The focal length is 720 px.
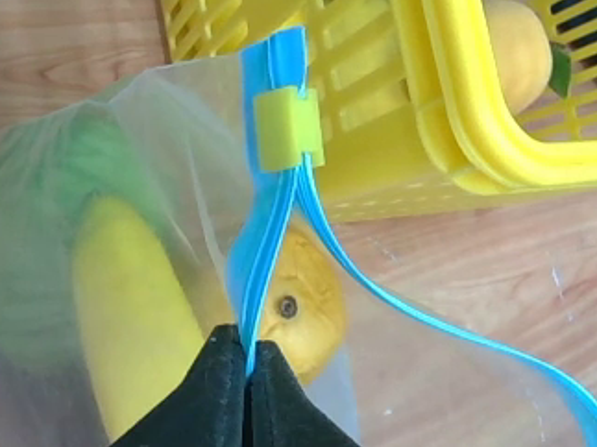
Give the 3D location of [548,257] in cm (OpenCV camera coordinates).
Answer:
(18.7, 2.6, 55.6)

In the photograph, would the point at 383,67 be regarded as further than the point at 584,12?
No

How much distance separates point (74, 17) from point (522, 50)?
0.884ft

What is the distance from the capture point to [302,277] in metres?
0.23

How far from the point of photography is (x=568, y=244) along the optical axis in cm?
57.2

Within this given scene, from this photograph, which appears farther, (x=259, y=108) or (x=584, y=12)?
(x=584, y=12)

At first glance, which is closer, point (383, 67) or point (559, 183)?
point (559, 183)

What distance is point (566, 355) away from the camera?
544 mm

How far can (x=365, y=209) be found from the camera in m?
0.34

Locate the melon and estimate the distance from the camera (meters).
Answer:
[24, 241], 0.231 meters

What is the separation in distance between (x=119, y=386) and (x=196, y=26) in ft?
0.73

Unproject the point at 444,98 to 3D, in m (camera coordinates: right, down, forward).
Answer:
(0.038, -0.033, 0.194)

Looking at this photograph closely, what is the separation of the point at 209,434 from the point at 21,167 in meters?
0.18

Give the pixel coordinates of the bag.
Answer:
[198,128]

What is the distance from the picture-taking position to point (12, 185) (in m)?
0.24

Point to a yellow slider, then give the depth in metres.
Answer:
(285, 133), 0.125 metres

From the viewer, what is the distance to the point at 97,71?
395mm

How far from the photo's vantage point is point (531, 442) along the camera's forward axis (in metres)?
0.51

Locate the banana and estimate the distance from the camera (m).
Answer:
(132, 335), 0.199 m

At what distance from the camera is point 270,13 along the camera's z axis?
0.30 meters

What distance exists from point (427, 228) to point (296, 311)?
0.950 feet
